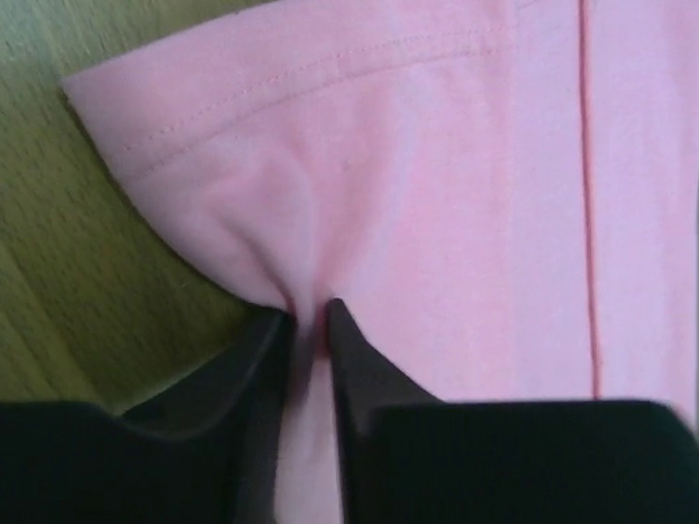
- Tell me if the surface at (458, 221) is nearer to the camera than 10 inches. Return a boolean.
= True
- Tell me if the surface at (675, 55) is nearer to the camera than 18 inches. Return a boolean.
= True
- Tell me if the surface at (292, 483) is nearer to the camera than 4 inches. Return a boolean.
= False
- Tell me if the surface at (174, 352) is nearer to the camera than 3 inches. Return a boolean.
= False
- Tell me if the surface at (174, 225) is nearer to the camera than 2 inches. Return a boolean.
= False
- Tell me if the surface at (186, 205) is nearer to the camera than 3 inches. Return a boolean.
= False
